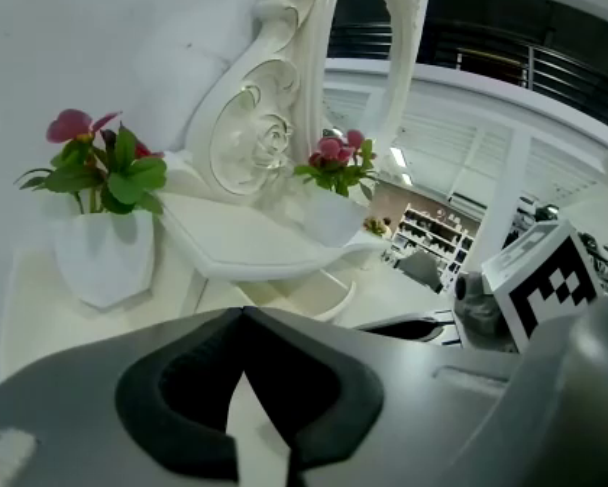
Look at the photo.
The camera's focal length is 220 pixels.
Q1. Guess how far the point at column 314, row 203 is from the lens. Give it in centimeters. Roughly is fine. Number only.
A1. 30

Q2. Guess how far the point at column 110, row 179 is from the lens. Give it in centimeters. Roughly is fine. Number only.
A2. 8

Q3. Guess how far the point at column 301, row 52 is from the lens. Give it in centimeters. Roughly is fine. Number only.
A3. 22

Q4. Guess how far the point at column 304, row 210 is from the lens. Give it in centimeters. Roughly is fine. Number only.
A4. 32

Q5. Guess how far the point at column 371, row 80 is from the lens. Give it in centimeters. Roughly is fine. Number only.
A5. 244

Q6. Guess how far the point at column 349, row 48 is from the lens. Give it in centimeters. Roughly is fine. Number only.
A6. 255

